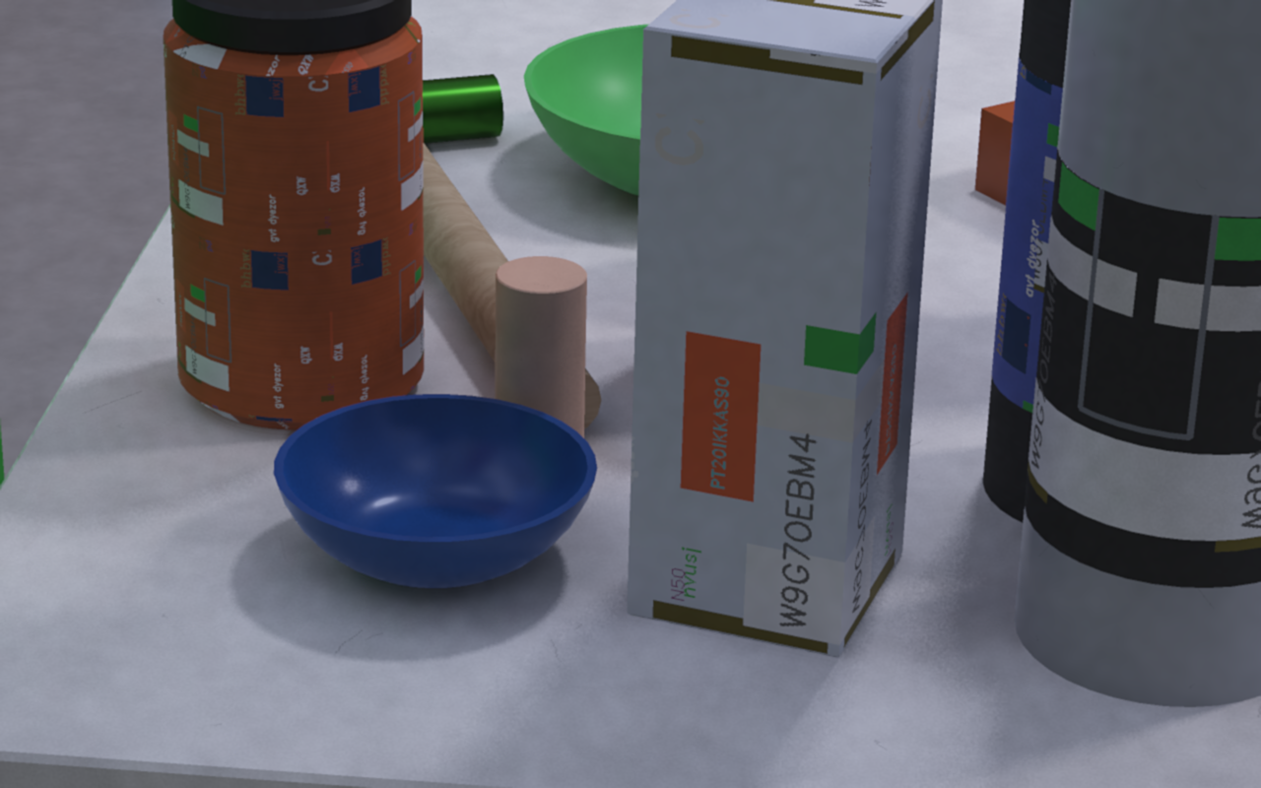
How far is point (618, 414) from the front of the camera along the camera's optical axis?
1.056m

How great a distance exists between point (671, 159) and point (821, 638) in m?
0.154

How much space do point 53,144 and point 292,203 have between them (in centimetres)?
250.4

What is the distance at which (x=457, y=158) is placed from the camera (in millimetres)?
1269

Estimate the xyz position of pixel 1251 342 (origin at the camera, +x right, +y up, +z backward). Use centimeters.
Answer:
(17.1, 1.4, -84.0)

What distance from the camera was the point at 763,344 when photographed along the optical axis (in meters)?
0.876

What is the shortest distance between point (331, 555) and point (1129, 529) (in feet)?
0.795

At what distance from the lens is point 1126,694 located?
2.930 feet

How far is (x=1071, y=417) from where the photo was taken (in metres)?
0.873

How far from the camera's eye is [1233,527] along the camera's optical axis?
86.6 centimetres

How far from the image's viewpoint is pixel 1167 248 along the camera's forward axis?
83.2 cm

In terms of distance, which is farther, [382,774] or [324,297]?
[324,297]

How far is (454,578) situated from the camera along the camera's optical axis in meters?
0.922

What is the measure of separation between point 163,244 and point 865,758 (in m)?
0.434

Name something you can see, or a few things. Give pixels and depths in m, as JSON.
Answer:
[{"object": "bowl", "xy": [434, 486], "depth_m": 0.989}]

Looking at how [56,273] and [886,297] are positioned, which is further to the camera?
[56,273]

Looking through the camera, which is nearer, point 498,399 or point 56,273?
point 498,399

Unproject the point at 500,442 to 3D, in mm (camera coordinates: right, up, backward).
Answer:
(-42, -16, -990)
